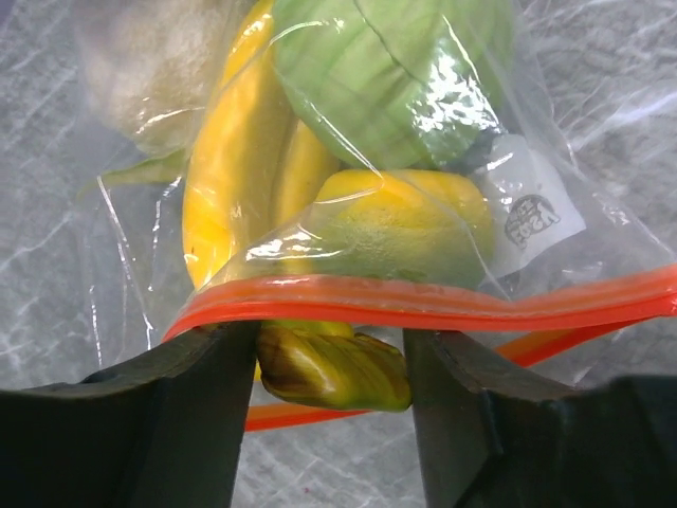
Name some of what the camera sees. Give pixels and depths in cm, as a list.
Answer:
- yellow-green round fruit [391, 228]: 14.2 cm

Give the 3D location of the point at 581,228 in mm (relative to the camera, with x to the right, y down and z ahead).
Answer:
(102, -10, 180)

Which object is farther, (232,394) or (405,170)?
(405,170)

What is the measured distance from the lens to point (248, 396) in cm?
12.9

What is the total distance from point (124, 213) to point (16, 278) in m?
0.13

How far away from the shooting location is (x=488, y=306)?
111 millimetres

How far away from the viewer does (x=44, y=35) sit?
1.109 feet

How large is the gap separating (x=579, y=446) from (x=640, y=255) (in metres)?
0.17

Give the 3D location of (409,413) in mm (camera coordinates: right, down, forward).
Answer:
(32, 81, 208)

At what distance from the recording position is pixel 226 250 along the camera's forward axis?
166 mm

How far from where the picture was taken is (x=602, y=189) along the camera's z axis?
7.19 inches

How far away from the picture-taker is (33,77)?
0.34 metres

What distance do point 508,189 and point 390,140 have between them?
2.23 inches

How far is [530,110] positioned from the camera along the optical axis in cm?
19.1

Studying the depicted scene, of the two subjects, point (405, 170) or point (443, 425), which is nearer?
point (443, 425)

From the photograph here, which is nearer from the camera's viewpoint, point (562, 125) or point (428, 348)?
point (428, 348)

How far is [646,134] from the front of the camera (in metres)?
0.18

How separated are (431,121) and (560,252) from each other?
83 mm
